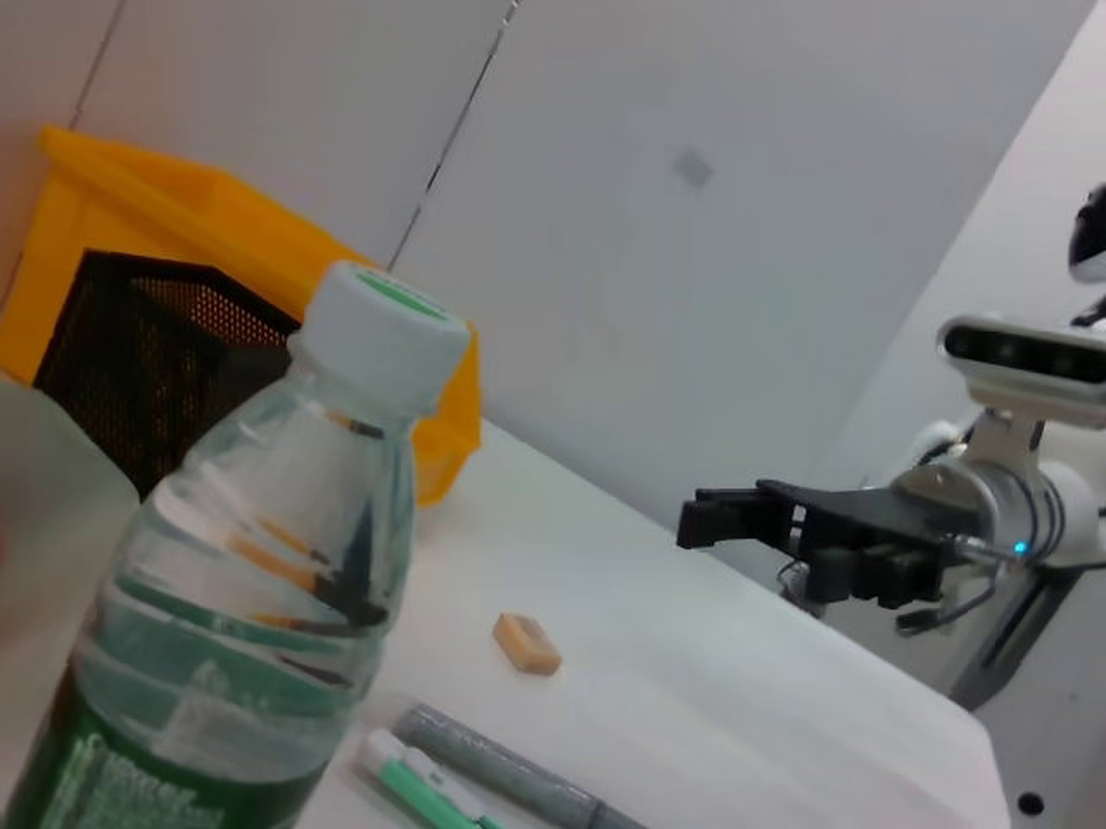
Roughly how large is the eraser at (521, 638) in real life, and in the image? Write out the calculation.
Actual span ≈ 3.7 cm
Opposite edges: (503, 613), (548, 676)
Apparent span = √((548 − 503)² + (676 − 613)²) = 77 px
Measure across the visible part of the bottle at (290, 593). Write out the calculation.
Actual span ≈ 5.4 cm
Opposite edges: (130, 525), (386, 634)
Apparent span = √((386 − 130)² + (634 − 525)²) = 278 px
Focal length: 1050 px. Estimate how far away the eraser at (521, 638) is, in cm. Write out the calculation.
Distance = focal length × actual span / apparent span = 1050 × 3.7 / 77 = 50.5 cm
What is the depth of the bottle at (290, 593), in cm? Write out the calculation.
Distance = focal length × actual span / apparent span = 1050 × 5.4 / 278 = 20.4 cm
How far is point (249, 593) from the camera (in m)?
0.19
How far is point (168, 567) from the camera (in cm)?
19.5
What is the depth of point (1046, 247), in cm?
216.1
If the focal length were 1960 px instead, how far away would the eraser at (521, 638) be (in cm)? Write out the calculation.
Distance = focal length × actual span / apparent span = 1960 × 3.7 / 77 = 94.2 cm
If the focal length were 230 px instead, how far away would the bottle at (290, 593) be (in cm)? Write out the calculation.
Distance = focal length × actual span / apparent span = 230 × 5.4 / 278 = 4.5 cm
